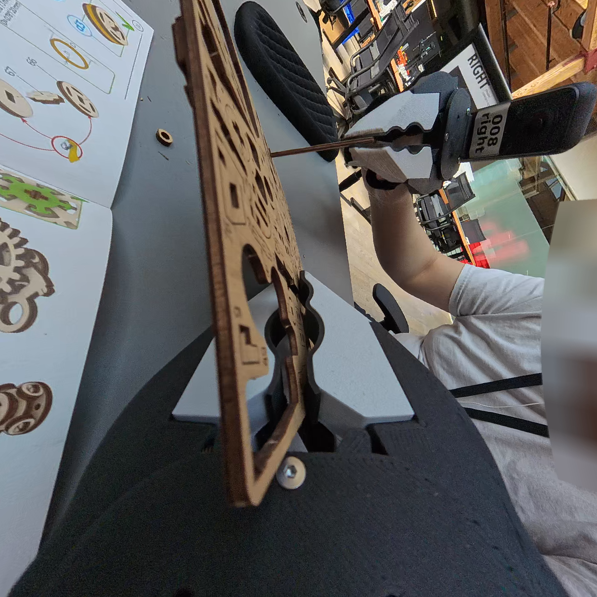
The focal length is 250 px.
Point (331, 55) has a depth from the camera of 3553 millimetres.
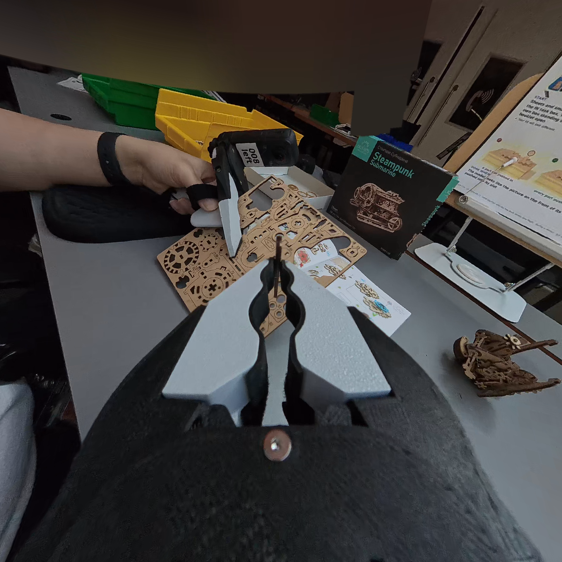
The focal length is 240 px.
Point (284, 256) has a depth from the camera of 258 millimetres.
